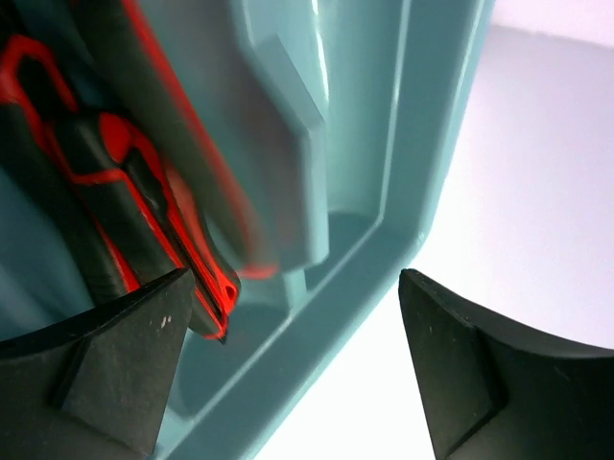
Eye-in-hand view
Q1. What is the depth value of the surface at (173, 308)?
A: 12.9 cm
B: 28.1 cm
C: 61.3 cm
A1. A

Q2. I'd like to know the distance between the surface at (34, 184) and the surface at (173, 308).
A: 6.0 cm
B: 11.3 cm
A2. A

Q3. Taking 20 cm as the threshold, is the surface at (528, 223) beyond it from the camera?
A: Yes
B: No
A3. A

Q4. Is the surface at (65, 48) nearer the camera than the surface at (511, 353), or is it the reverse?
A: the surface at (511, 353)
B: the surface at (65, 48)
A4. A

Q5. Need depth of the surface at (34, 184) from the camera.
A: 8.2 cm
B: 25.5 cm
C: 17.5 cm
D: 12.0 cm
A5. D

Q6. the depth at the surface at (220, 355)?
A: 26.2 cm
B: 14.3 cm
A6. A

Q7. distance from camera to the surface at (310, 245)?
A: 10.5 cm
B: 21.1 cm
C: 42.4 cm
A7. B

